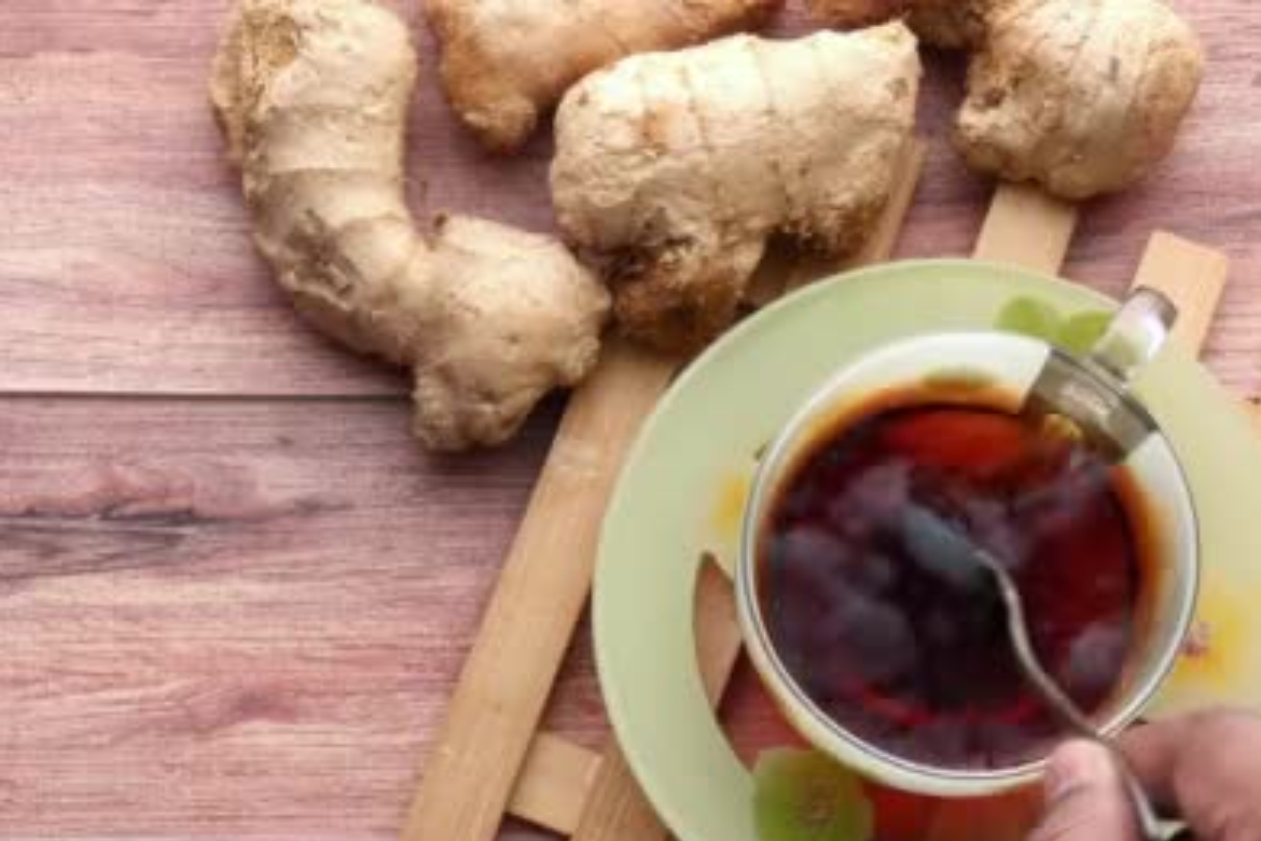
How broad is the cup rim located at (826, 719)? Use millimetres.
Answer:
87
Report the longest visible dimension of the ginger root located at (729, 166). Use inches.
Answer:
3.2
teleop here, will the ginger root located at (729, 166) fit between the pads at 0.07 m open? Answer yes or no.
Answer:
Yes
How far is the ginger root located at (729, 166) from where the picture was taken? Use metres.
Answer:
0.664
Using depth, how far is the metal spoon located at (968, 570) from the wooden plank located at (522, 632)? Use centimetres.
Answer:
11.6
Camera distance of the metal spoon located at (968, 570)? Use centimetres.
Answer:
59.5
